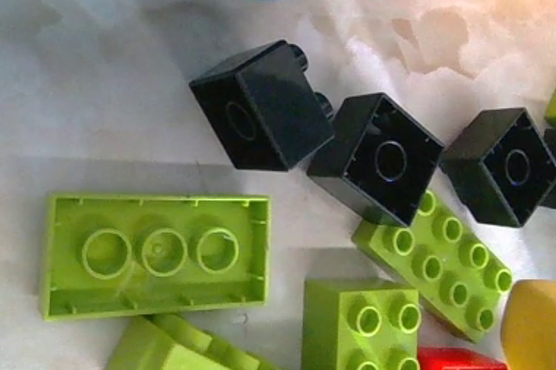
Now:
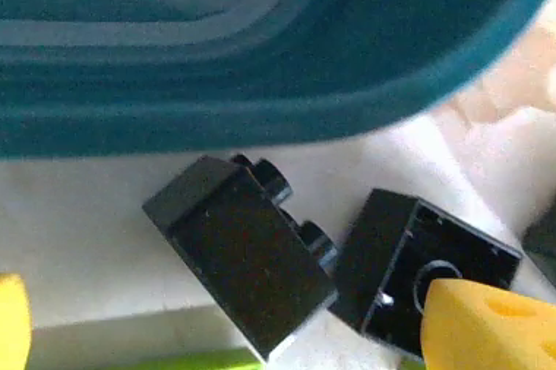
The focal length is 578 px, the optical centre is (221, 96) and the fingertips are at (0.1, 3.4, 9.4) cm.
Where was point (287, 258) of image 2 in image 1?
[306, 103]
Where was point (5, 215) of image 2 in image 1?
[94, 73]
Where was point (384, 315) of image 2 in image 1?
[356, 168]
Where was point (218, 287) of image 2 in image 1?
[262, 113]
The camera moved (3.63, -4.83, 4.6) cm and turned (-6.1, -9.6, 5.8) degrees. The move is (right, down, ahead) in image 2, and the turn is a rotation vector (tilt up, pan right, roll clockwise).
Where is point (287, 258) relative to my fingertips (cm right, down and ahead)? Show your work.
Same point in image 1: (306, 103)
Lens distortion: small
Corrected for the turn = (306, 103) rotated by (6.1, 9.6, -5.8) degrees = (406, 26)
Shift in y = 26 − 258 = -232 px
Pixels from centre = 26 − 96 = -70 px
Depth = (focal length × move down − pixels from centre × move ahead) / shift = (578 × (-4.83) − (-70) × 4.6) / (-232) = (-2791.74 − (-322)) / (-232) = -2469.74 / (-232) = 10.6 cm
Right of the camera = (x − centre x) × depth / focal length = (287 − 221) × 10.6 / 578 = 1.2 cm
Down from the camera = (y − centre y) × depth / focal length = (258 − 96) × 10.6 / 578 = 3.0 cm
From the fingertips = (right, down, depth) − fingertips = (1.2, 3.0, 10.6) − (0.1, 3.4, 9.4) = (1.1, -0.4, 1.2) cm
Between the fingers? maybe
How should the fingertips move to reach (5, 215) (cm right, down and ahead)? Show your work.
Same point in image 1: (94, 73)
Lens distortion: small
Corrected for the turn = (94, 73) rotated by (6.1, 9.6, -5.8) degrees = (187, 20)
Shift in y = 20 − 215 = -195 px
Pixels from centre = 20 − 96 = -76 px
Depth = (focal length × move down − pixels from centre × move ahead) / shift = (578 × (-4.83) − (-76) × 4.6) / (-195) = (-2791.74 − (-349.6)) / (-195) = -2442.14 / (-195) = 12.5 cm
Right of the camera = (x − centre x) × depth / focal length = (5 − 221) × 12.5 / 578 = -4.7 cm
Down from the camera = (y − centre y) × depth / focal length = (215 − 96) × 12.5 / 578 = 2.6 cm
From the fingertips = (right, down, depth) − fingertips = (-4.7, 2.6, 12.5) − (0.1, 3.4, 9.4) = (-4.8, -0.8, 3.1) cm
Between the fingers? no
